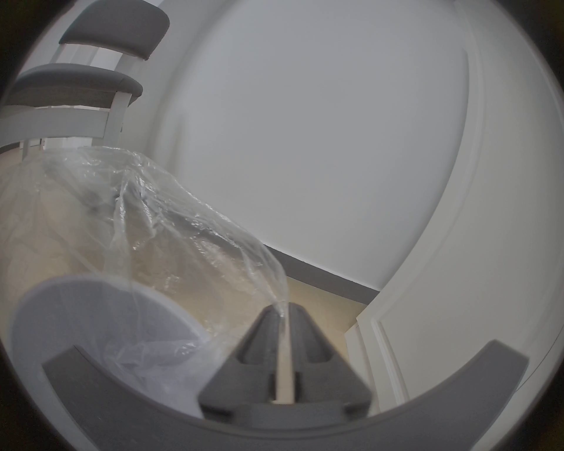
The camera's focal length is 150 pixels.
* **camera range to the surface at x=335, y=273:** 23.4 in
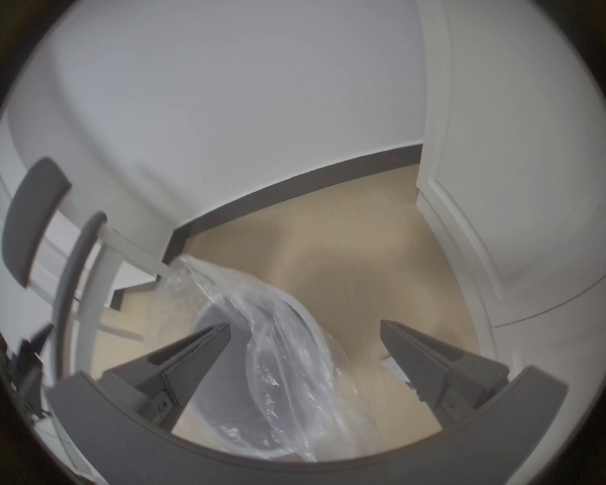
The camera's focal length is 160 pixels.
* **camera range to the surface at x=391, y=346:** 3.0 in
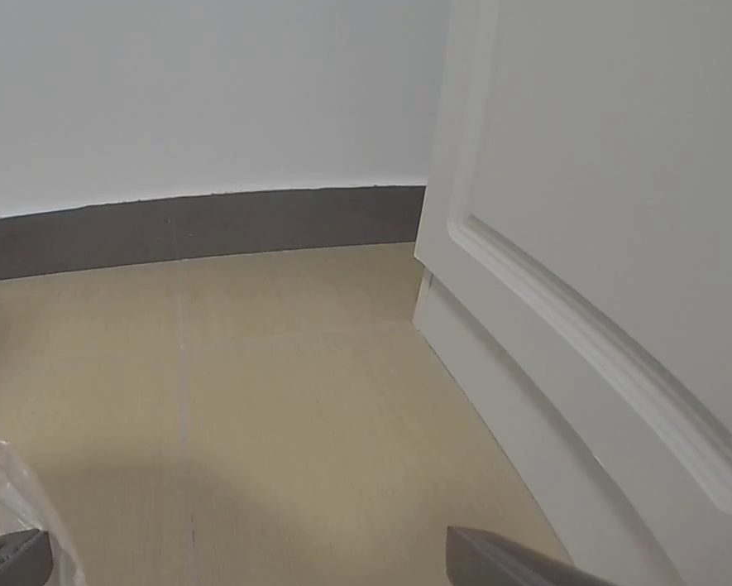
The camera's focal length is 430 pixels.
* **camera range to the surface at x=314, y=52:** 19.9 in
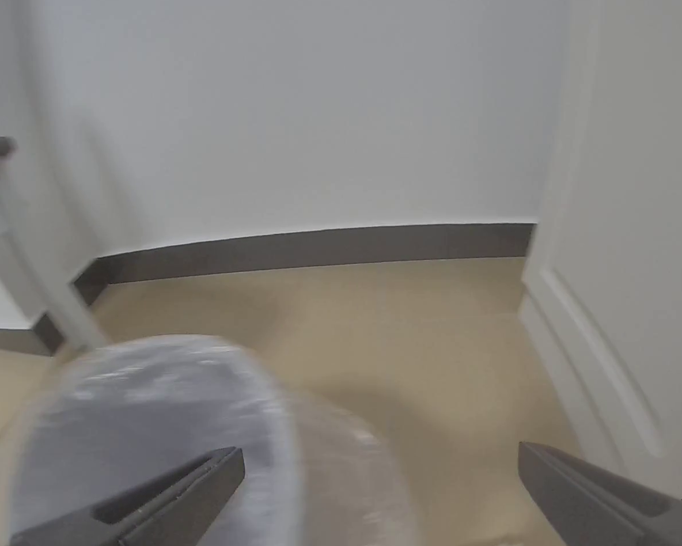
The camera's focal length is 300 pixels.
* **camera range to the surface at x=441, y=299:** 22.5 in
